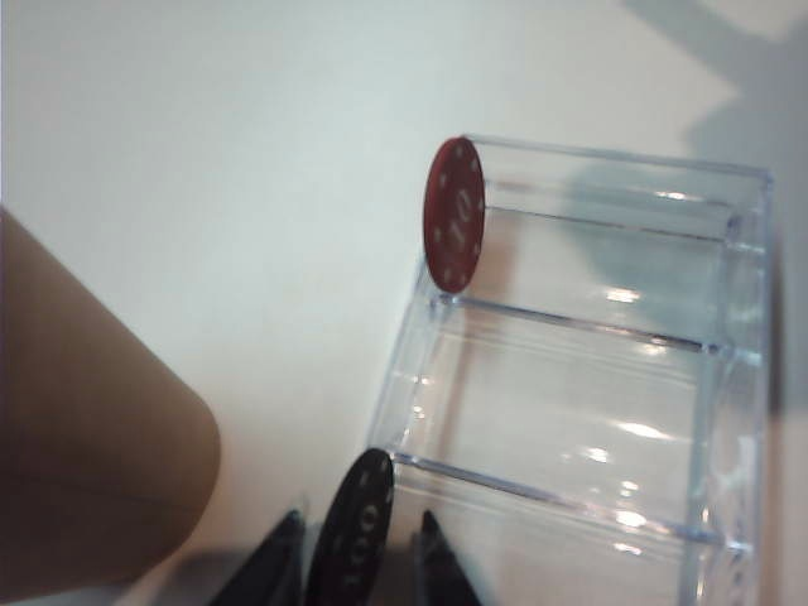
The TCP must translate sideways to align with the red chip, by 19 mm right.
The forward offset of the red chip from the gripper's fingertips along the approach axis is 69 mm.
